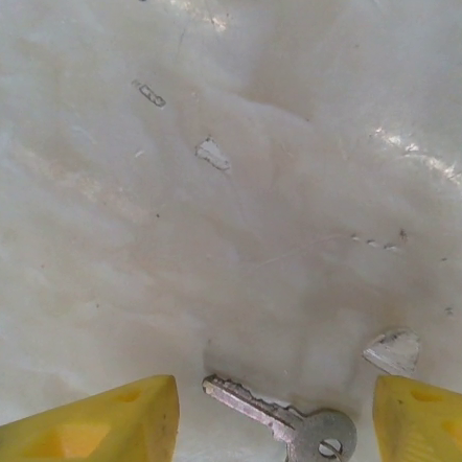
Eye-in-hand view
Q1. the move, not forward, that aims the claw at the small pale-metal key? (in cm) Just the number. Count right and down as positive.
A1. [+0.8, +2.1]

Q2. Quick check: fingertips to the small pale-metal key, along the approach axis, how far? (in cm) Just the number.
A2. 0.8

